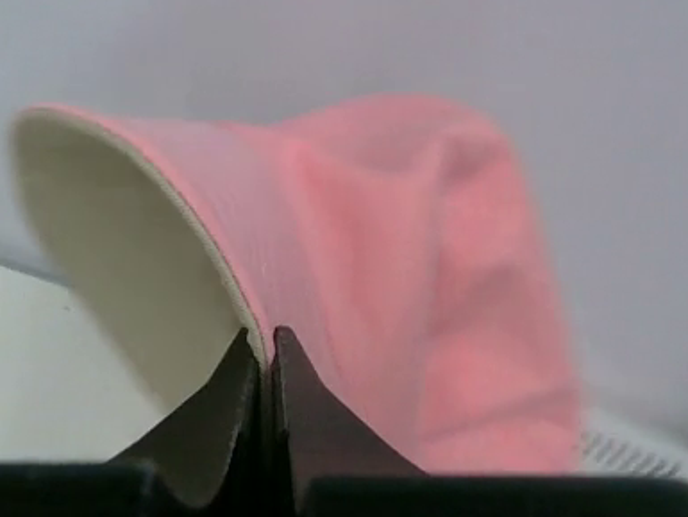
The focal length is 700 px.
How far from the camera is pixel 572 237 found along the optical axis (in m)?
0.456

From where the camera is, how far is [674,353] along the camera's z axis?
0.531 m

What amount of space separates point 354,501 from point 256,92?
39.2 cm

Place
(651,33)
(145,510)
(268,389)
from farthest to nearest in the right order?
(651,33) > (268,389) > (145,510)

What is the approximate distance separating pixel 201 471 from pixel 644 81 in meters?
0.348

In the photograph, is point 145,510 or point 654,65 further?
point 654,65

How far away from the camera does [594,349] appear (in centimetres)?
54.4

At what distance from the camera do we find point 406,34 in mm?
362

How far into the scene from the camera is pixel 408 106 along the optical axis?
39.1cm

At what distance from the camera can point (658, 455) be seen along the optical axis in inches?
23.05

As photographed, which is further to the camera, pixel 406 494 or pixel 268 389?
pixel 268 389

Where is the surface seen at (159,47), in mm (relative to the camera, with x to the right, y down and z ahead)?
(-105, -121, 393)

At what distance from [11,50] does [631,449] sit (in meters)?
0.537

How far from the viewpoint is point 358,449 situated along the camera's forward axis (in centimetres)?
8.4

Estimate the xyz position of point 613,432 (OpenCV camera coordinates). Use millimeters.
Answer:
(214, 138, 586)

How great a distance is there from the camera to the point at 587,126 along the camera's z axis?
15.27 inches

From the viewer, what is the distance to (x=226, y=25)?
0.375m

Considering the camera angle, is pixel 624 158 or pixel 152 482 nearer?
pixel 152 482

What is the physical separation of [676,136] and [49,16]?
35.1 cm

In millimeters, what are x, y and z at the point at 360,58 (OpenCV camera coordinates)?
(8, -107, 378)

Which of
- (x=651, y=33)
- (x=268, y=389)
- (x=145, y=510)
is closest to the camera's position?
(x=145, y=510)

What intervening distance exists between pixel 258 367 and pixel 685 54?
31.1 cm
